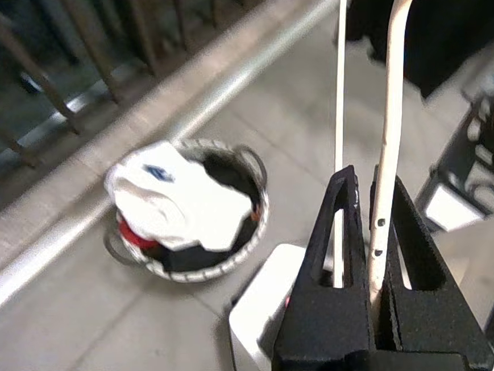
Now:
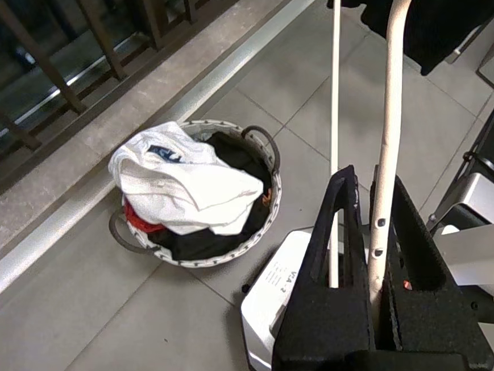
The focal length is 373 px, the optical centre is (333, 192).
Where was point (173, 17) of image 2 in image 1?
[169, 44]
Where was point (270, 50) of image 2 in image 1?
[263, 73]
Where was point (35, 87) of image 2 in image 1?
[38, 110]
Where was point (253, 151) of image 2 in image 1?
[242, 170]
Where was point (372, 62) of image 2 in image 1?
[361, 84]
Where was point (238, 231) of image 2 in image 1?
[227, 246]
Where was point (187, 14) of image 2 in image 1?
[182, 41]
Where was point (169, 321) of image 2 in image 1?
[161, 334]
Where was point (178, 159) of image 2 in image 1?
[171, 178]
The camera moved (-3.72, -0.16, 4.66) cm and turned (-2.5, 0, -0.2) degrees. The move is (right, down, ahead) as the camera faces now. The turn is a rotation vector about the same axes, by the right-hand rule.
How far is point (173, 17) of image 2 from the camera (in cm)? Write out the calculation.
In image 1: (169, 44)
Lens distortion: small
Corrected for the turn = (169, 44) rotated by (2.5, 0, 0.2) degrees = (167, 24)
Parallax in y = 24 − 17 = 7 px, too small to triangulate
Depth ≈ 98.6 cm
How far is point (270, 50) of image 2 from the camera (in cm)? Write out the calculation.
In image 1: (263, 73)
Lens distortion: small
Corrected for the turn = (263, 73) rotated by (2.5, 0, 0.2) degrees = (262, 55)
Parallax in x = 262 − 270 = -8 px, too small to triangulate
Depth ≈ 138.8 cm
